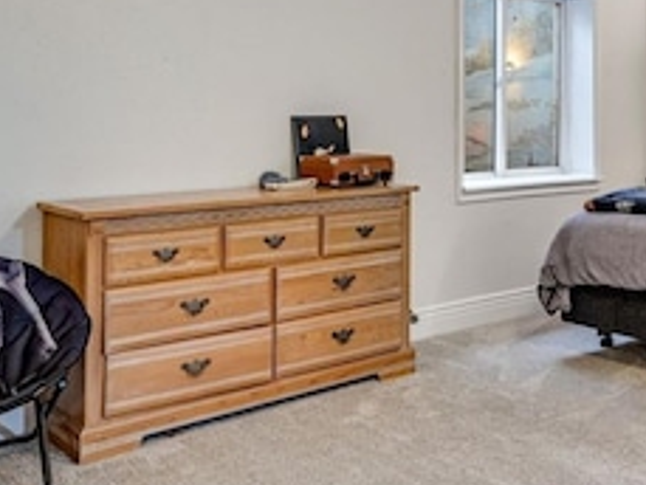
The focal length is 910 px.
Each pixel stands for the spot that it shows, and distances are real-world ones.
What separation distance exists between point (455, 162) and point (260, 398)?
1.78 meters

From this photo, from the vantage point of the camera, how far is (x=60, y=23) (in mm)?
3504

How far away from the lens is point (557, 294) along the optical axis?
446 cm

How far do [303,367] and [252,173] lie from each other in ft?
2.88

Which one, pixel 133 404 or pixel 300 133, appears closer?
pixel 133 404

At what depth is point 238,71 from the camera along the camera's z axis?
157 inches

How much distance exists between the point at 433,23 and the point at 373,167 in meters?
1.03

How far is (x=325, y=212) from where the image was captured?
3.82 meters

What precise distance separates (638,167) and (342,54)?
250 cm

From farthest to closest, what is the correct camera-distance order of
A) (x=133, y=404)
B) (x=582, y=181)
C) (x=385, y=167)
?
(x=582, y=181), (x=385, y=167), (x=133, y=404)

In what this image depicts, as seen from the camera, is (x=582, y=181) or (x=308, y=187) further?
(x=582, y=181)

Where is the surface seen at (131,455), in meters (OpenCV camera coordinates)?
(-0.63, 0.71, 3.34)

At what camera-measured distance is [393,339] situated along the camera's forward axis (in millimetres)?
4103

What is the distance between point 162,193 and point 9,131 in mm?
622

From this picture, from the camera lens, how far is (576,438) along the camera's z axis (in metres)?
3.27

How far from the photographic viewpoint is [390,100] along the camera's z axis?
4.51 meters

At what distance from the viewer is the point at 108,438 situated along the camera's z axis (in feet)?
10.9

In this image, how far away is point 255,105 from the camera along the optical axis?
4.04 metres

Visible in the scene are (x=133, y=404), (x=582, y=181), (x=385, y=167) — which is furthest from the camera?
(x=582, y=181)

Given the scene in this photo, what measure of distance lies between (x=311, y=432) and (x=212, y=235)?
0.81 m

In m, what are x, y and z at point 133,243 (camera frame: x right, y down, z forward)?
(-0.63, -0.01, 3.32)

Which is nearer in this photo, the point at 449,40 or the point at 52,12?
the point at 52,12

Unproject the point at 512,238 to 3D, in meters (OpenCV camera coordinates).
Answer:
(1.09, -0.03, 5.14)
